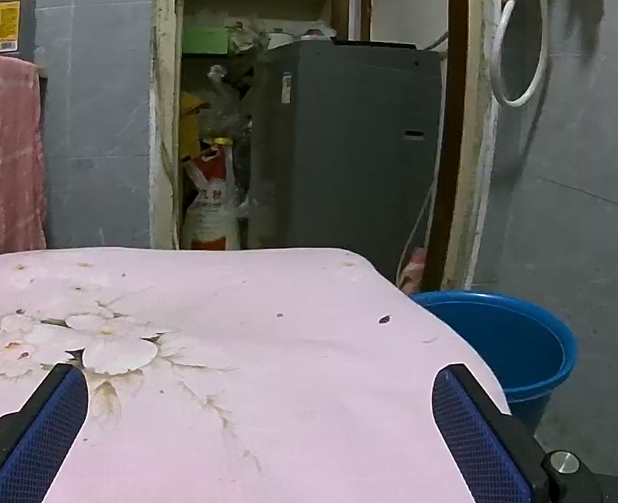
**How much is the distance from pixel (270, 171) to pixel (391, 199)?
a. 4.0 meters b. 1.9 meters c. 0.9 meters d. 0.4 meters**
d.

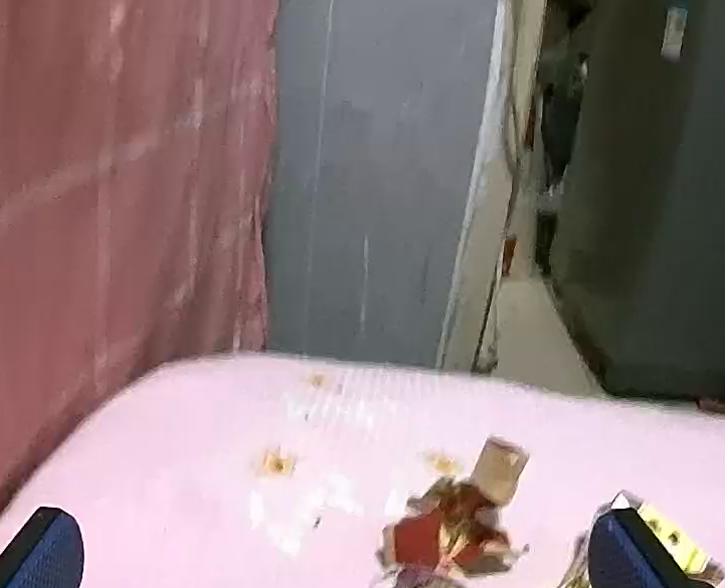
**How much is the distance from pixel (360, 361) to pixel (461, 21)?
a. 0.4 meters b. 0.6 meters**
a.

